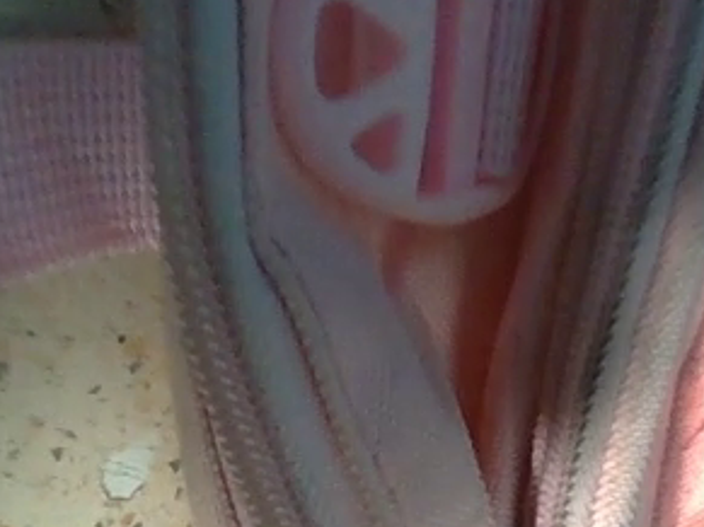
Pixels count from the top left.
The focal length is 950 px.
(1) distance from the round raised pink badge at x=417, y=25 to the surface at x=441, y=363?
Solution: They're about 1.3 inches apart.
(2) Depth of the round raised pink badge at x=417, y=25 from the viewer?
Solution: The depth is 3.4 inches.
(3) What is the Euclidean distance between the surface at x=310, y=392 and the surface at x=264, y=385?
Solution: That's roughly 0.2 inches.
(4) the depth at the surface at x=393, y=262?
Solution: Its depth is about 3.7 inches.
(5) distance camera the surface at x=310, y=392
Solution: 3.3 inches from the camera.
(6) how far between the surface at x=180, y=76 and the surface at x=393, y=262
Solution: About 1.1 inches apart.
